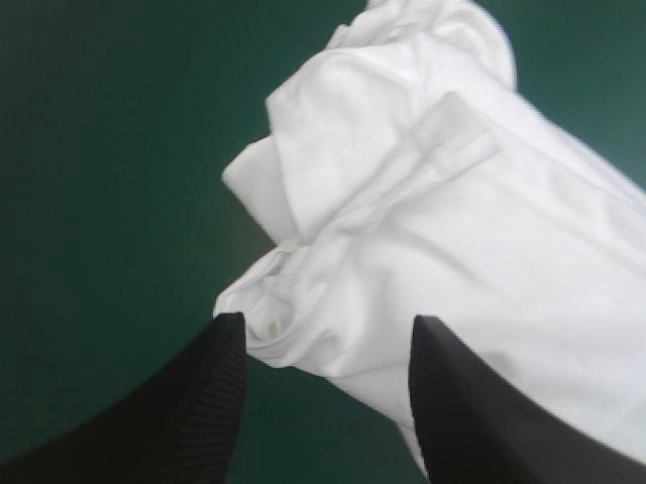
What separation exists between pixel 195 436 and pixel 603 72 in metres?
0.242

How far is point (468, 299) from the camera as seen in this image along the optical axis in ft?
0.743

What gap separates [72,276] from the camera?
34.9cm

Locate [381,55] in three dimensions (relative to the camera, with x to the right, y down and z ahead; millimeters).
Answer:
(30, -82, 251)

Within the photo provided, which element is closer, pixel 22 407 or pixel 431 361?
pixel 431 361

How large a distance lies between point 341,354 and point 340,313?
2.0cm

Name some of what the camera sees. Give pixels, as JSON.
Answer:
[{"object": "T-shirt", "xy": [444, 232]}]

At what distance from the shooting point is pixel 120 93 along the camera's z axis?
1.161 feet

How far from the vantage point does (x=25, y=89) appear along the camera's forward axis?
1.271 feet

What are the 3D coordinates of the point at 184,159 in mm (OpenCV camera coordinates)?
(-90, -39, 326)

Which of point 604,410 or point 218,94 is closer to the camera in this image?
point 604,410

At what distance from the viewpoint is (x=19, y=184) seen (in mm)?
375

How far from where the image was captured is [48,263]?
358 mm

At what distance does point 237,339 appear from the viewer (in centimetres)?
10.9

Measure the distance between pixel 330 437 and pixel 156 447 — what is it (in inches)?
8.65

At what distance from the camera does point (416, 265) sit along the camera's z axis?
0.763 feet

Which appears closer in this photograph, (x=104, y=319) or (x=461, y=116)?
(x=461, y=116)

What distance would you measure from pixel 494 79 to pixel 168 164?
0.678 ft
